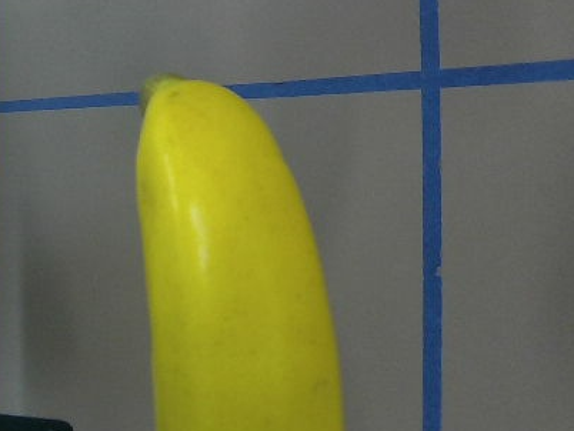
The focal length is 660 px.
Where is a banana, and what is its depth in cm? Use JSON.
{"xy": [246, 367], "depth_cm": 12.6}
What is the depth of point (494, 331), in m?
0.334
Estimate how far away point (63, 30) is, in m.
0.545
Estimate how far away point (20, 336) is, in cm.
56.9
